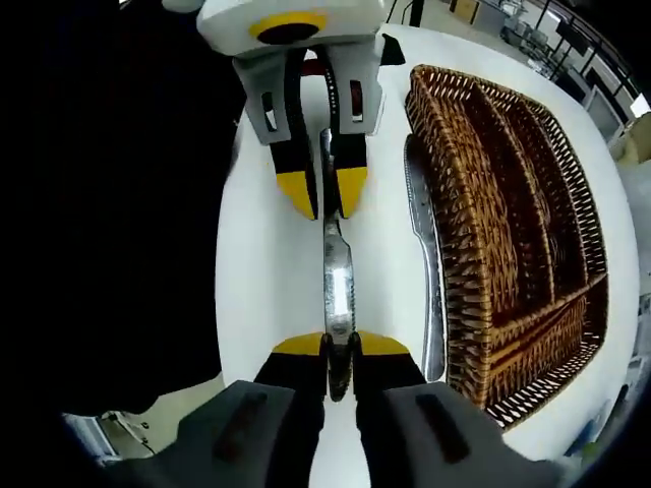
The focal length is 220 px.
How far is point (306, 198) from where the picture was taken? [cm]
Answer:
Roughly 15.1 cm.
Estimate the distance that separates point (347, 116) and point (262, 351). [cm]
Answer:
Roughly 18.1 cm.
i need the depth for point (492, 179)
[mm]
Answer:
Roughly 172 mm.
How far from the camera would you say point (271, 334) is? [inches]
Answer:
Roughly 6.1 in.
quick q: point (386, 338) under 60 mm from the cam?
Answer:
No.
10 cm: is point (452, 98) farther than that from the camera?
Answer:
Yes.
